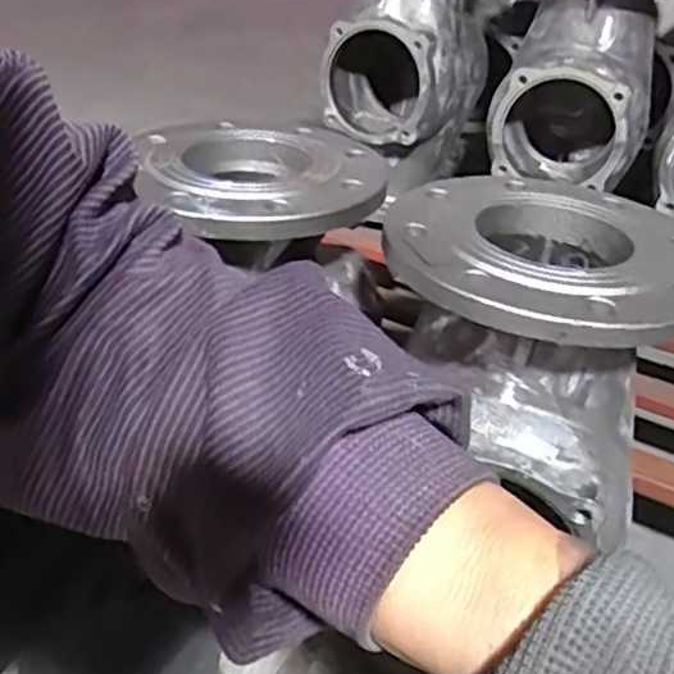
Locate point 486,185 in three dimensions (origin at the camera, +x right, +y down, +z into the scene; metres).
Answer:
(0.111, -0.114, 0.556)

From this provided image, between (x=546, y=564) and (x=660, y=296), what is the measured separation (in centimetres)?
31.6

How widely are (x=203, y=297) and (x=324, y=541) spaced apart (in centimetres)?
7.4

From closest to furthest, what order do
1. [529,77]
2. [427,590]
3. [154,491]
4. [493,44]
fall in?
[427,590] < [154,491] < [529,77] < [493,44]

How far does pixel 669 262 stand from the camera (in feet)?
1.510

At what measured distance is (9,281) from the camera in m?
0.194

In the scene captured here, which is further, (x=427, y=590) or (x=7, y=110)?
(x=7, y=110)

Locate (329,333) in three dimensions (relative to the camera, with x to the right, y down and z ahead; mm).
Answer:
(-2, -1, 180)

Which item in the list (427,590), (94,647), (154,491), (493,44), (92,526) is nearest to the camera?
(427,590)

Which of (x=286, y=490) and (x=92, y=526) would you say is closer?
(x=286, y=490)

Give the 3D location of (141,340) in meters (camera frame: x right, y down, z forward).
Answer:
(-0.050, 0.001, 0.189)

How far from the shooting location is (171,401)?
178 mm

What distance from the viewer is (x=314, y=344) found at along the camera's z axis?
0.177m

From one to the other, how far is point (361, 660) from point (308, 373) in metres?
0.520

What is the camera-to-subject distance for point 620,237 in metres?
0.495

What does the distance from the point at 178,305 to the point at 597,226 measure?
0.386m

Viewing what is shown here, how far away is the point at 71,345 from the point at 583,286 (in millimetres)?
316

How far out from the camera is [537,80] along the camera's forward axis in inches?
36.59

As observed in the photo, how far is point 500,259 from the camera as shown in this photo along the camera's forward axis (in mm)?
445

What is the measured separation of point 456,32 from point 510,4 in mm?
221

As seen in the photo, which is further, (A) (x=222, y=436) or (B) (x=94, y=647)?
(B) (x=94, y=647)

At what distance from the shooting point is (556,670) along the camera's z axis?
0.138 m

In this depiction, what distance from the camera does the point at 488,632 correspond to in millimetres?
146
